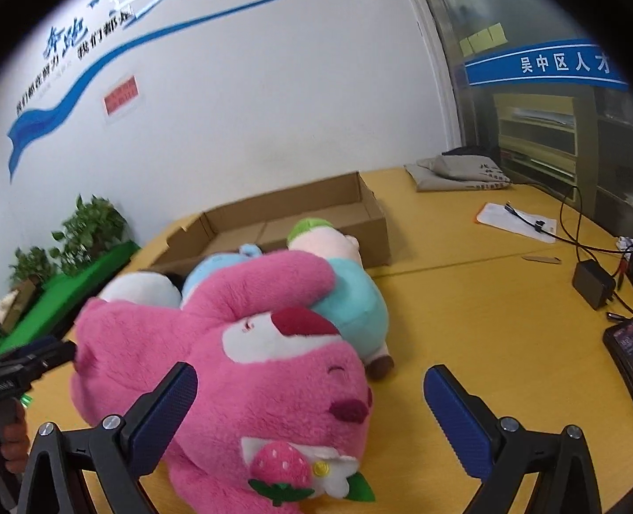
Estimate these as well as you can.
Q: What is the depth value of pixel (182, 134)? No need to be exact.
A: 102 cm.
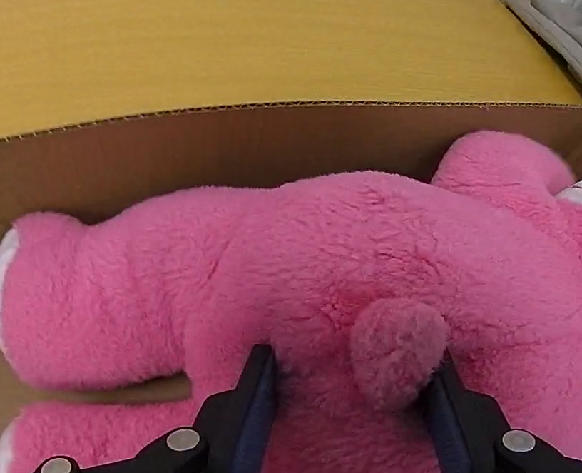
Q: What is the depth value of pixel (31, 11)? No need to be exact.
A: 35 cm.
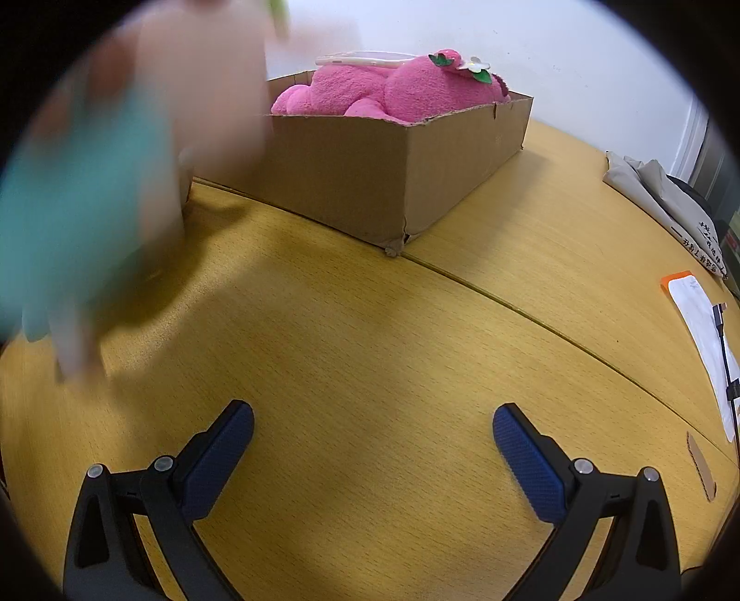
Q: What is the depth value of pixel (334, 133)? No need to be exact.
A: 13 cm.
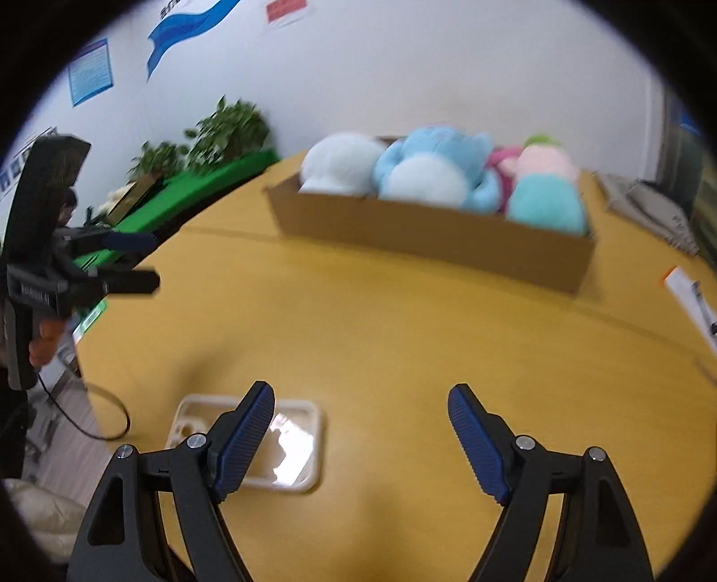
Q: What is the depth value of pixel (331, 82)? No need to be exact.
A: 84 cm.
